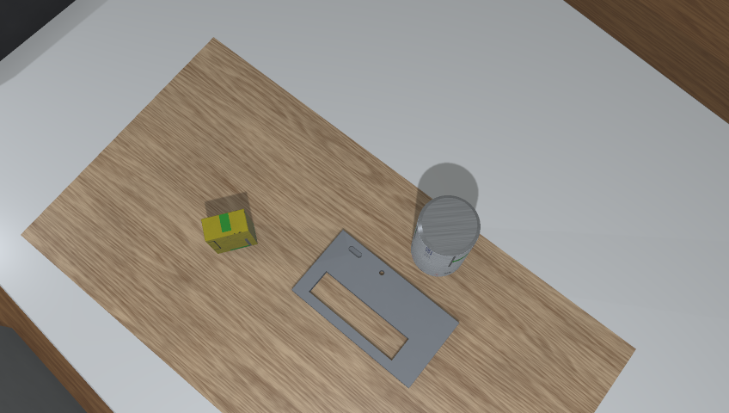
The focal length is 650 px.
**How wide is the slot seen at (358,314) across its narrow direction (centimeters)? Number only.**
3.2

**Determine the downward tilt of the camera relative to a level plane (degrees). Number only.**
73

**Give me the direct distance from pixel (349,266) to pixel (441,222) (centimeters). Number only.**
15.2

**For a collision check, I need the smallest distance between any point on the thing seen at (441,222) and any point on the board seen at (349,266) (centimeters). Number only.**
2.2

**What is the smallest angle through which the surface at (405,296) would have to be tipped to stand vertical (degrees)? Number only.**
90

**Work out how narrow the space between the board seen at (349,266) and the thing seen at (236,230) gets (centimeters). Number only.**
7.1

